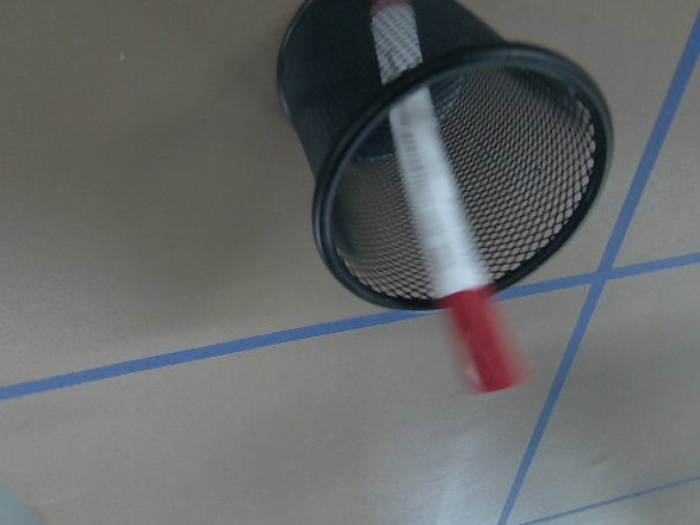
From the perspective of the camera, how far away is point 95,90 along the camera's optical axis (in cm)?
22.1

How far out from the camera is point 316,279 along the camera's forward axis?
314 millimetres

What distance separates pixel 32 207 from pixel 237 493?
0.295 metres

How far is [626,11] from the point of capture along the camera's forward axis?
249 mm

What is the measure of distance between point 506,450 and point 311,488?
0.179 metres

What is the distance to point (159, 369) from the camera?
334 millimetres

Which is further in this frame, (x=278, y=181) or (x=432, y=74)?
(x=278, y=181)

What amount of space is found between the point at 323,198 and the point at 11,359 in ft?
0.796

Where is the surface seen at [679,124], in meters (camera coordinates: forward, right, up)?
(0.298, 0.177, 0.074)

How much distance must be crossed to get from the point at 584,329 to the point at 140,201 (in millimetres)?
316

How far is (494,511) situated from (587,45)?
497 mm

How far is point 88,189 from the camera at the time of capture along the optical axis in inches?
9.77

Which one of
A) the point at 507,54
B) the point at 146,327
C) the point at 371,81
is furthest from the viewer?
the point at 146,327

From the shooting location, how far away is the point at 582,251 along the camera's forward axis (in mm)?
347

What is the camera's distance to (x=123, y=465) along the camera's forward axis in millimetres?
388

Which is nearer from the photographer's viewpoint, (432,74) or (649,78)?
(432,74)

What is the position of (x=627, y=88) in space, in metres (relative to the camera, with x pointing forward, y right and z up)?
(0.276, 0.138, 0.086)

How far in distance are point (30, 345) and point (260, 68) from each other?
0.648 ft

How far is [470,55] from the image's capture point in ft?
0.463

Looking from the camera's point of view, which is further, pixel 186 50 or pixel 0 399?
pixel 0 399

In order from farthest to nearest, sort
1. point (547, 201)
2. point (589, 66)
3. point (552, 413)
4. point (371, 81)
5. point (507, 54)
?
point (552, 413) → point (589, 66) → point (547, 201) → point (371, 81) → point (507, 54)

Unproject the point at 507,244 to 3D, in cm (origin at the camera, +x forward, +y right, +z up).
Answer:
(21.0, 6.0, 0.7)

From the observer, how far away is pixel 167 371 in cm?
33.6
